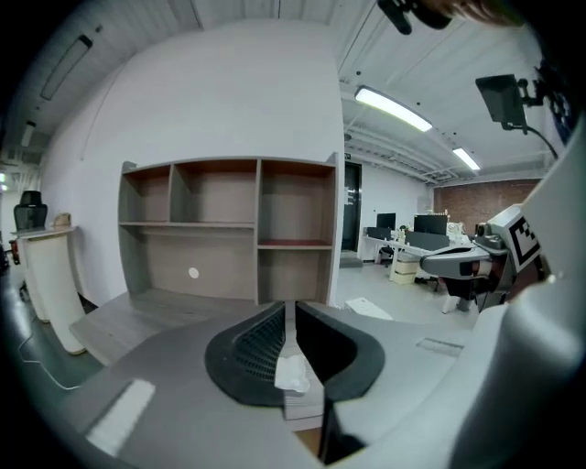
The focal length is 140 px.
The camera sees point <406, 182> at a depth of 11 ft.
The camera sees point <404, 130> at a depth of 6 ft.
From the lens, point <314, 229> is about 2 ft away.
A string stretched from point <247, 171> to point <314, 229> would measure 1 ft.
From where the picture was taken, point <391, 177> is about 11 ft away.
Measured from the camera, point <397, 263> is 7 ft away.
